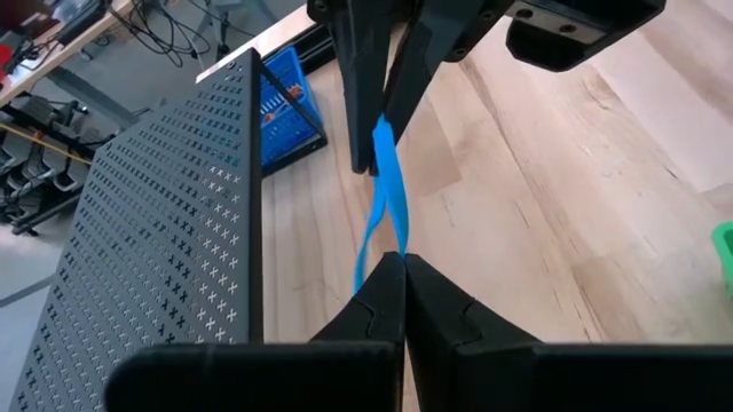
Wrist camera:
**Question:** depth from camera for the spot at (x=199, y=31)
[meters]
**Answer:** 2.693

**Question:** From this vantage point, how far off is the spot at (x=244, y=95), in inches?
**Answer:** 11.8

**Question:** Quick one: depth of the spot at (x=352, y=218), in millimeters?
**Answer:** 372

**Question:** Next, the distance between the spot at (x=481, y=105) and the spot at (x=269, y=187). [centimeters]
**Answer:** 26.0

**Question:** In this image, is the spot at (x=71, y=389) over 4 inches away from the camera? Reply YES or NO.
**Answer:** YES

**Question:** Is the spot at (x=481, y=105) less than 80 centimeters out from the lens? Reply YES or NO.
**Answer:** YES

